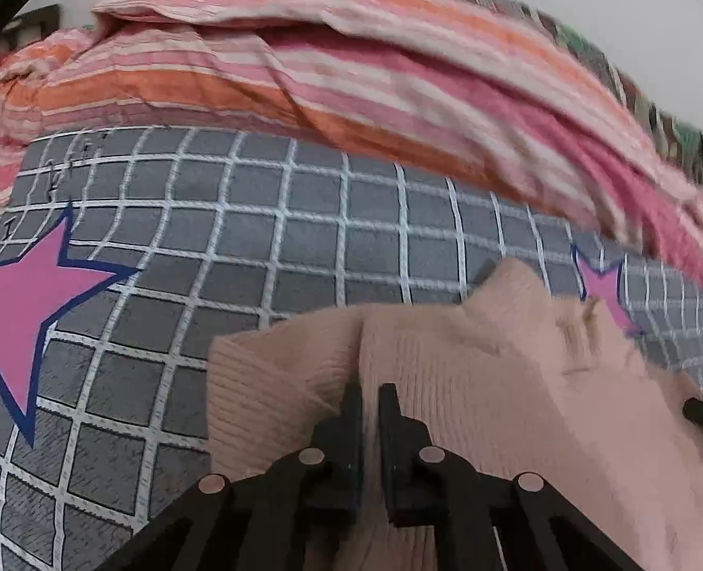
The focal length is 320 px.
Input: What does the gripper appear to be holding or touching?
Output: A fold of pale pink knit fabric.
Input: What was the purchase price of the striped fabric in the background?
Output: The photo cannot show that.
Input: please estimate depth for the pale pink ribbed knit sweater @ x=477, y=367
(in inches)
Output: 5 in
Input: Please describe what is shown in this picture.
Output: A black two-fingered gripper is positioned at a pale pink ribbed knit garment lying on a grey surface with a white grid pattern and pink stars, with pink and orange striped fabric behind it.
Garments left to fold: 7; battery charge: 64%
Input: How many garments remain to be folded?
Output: 7 garments.
